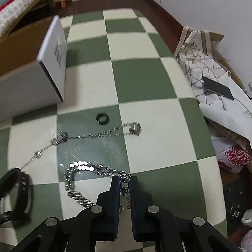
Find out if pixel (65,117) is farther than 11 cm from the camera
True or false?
True

